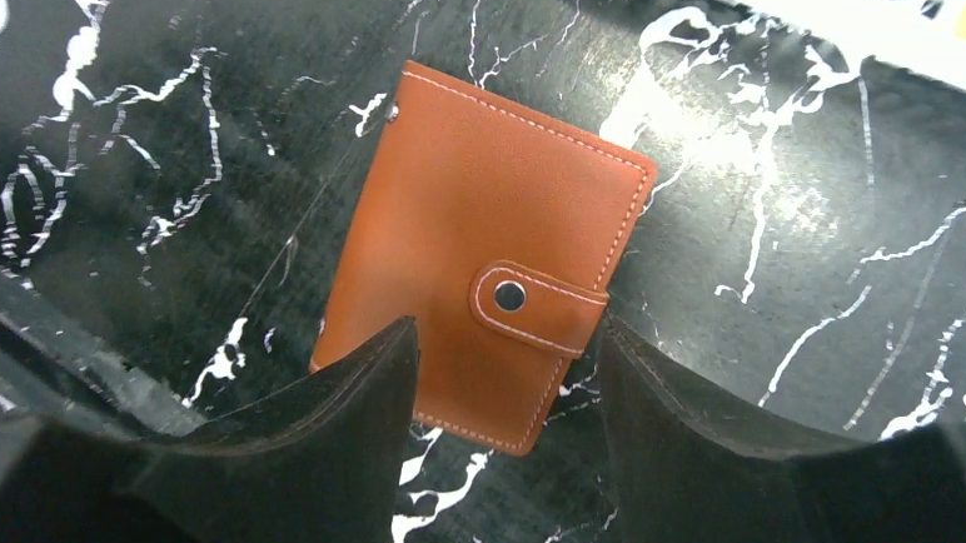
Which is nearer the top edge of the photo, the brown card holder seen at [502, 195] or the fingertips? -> The brown card holder seen at [502, 195]
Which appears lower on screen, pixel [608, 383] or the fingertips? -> Pixel [608, 383]
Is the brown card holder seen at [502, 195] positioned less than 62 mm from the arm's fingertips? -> Yes
